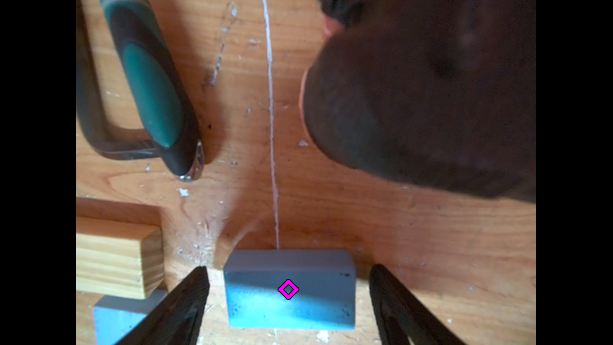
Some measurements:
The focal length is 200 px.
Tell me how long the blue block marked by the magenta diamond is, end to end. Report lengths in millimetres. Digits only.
56
